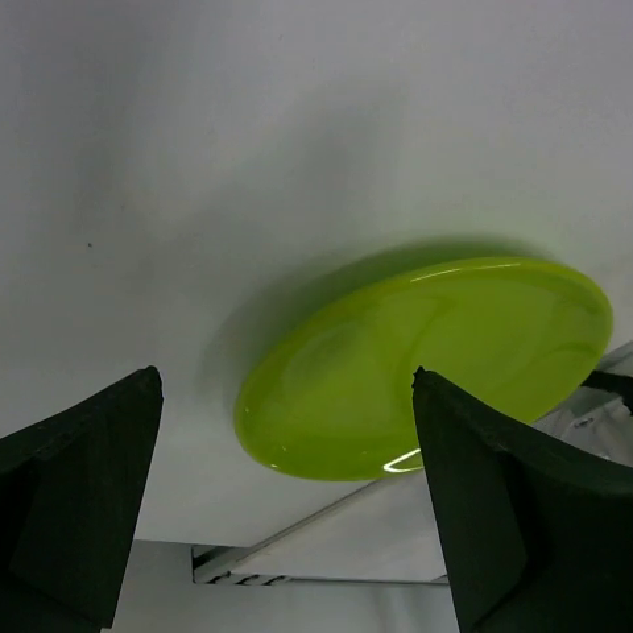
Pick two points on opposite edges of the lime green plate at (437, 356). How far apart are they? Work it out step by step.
Real size ≈ 14.7 cm
Opposite edges: (240, 440), (601, 290)
Apparent size = √((601 - 240)² + (440 - 290)²) = 391 px
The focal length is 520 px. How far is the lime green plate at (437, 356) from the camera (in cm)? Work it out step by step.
Depth = focal length · real size / apparent size = 520 · 14.7 / 391 = 19.5 cm
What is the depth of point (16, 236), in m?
0.132
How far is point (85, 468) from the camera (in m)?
0.100
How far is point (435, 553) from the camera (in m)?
0.462
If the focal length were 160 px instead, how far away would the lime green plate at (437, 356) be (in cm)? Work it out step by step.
Depth = focal length · real size / apparent size = 160 · 14.7 / 391 = 6.0 cm
